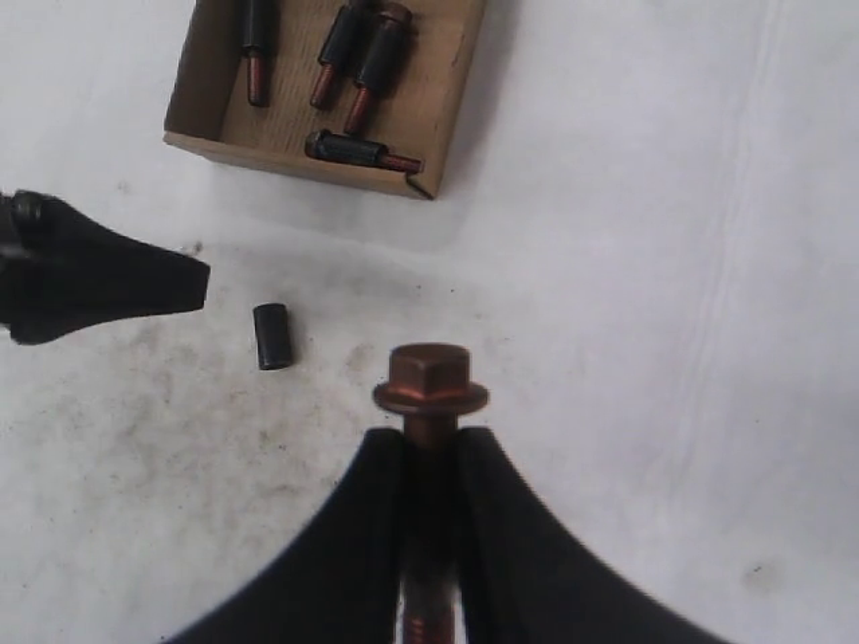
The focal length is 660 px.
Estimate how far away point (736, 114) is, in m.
0.312
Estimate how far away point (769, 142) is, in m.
0.305
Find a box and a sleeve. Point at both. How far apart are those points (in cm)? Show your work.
Box: pixel (189, 81), depth ≈ 37.9 cm
Sleeve: pixel (271, 337), depth ≈ 35.3 cm
Difference in the image plane ≈ 15.4 cm
Depth difference = 37.9 - 35.3 = 2.6 cm
Total distance = √(difference in the image plane² + depth difference²) = √(15.4² + 2.6²) = 15.6 cm
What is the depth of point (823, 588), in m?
0.269
